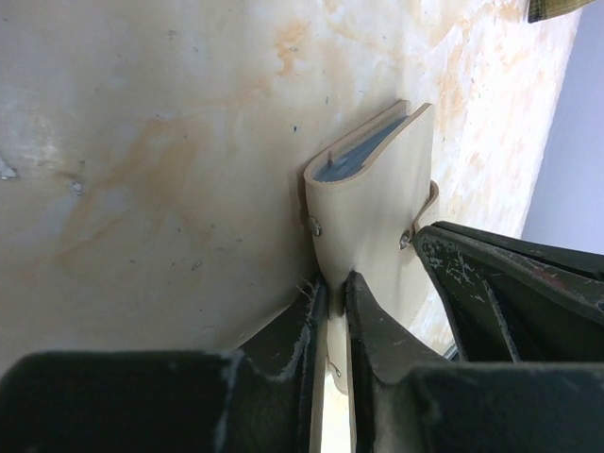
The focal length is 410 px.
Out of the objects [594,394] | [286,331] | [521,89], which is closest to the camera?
[594,394]

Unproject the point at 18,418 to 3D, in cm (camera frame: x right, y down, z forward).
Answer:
(-2.1, 1.4, 3.2)

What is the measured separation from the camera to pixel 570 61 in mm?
520

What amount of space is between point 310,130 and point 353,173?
0.019m

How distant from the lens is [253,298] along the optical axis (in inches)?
4.98

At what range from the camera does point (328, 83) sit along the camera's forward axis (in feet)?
0.418

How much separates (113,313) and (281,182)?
5.7 cm

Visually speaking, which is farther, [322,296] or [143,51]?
[322,296]

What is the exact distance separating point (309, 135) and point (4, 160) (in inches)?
3.08

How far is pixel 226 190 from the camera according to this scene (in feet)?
0.349

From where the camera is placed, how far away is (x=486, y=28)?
0.735ft

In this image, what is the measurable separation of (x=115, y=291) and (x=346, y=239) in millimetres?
68

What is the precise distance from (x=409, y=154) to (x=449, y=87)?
0.265 feet

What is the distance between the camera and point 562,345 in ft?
0.367

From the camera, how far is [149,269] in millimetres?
95

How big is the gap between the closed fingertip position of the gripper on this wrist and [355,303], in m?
0.038

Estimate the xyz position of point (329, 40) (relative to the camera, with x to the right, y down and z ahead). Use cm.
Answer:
(0.9, -5.6, 12.2)

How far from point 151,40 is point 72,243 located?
0.138ft

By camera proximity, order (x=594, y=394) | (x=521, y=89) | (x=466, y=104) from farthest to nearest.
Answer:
(x=521, y=89)
(x=466, y=104)
(x=594, y=394)

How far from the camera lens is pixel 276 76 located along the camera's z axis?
10.9 centimetres

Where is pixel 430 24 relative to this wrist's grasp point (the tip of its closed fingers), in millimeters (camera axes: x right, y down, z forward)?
(44, -106, 21)

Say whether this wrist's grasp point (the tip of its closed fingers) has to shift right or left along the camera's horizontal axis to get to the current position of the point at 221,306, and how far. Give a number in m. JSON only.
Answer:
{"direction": "left", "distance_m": 0.034}

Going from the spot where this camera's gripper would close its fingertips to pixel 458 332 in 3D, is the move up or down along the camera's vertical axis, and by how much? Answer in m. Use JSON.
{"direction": "down", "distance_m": 0.022}

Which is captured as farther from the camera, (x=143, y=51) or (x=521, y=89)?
(x=521, y=89)

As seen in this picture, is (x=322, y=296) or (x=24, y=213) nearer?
(x=24, y=213)

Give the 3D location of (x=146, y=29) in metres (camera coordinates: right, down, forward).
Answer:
(-0.030, -0.038, 0.080)

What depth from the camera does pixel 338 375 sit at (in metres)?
0.167
